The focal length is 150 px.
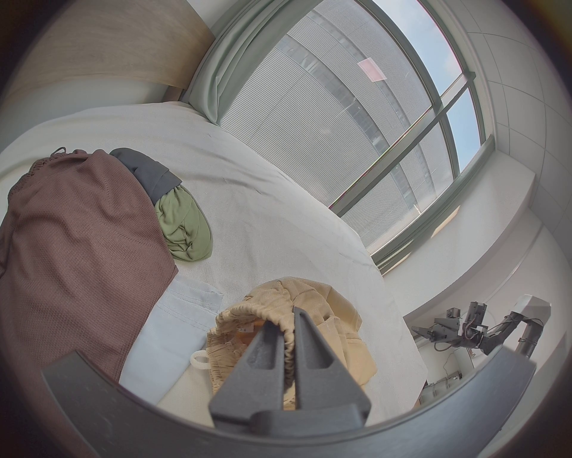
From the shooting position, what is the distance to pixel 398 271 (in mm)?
1742

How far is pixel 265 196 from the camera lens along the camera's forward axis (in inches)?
23.31

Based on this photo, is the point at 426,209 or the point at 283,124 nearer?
the point at 283,124

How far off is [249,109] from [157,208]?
1126mm

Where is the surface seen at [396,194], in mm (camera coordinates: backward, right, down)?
(-1445, 1215, -384)

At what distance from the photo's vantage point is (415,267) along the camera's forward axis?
1.573 meters

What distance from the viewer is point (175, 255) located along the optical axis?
20.7 cm

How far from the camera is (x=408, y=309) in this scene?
1.432m

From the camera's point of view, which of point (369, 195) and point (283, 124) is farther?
point (369, 195)

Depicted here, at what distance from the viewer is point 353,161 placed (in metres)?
1.303

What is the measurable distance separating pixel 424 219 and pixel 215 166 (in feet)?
7.373

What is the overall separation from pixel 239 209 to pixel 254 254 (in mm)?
145

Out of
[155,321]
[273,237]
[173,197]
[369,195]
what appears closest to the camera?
[155,321]

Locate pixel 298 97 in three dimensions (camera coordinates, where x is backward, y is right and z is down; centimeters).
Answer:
(-93.5, 10.0, -97.7)

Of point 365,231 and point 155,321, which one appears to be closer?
point 155,321

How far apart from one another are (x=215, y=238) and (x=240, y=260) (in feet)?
0.223

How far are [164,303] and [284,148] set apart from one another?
4.172 feet

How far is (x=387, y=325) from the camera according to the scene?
0.559 metres

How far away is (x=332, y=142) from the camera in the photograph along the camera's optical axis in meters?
1.184

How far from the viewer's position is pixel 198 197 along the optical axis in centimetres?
32.9

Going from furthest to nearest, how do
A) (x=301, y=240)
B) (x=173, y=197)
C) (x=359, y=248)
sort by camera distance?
(x=359, y=248)
(x=301, y=240)
(x=173, y=197)

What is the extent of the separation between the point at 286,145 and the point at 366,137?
730 millimetres

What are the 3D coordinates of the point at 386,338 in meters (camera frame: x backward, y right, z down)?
(-0.467, 0.404, 0.438)
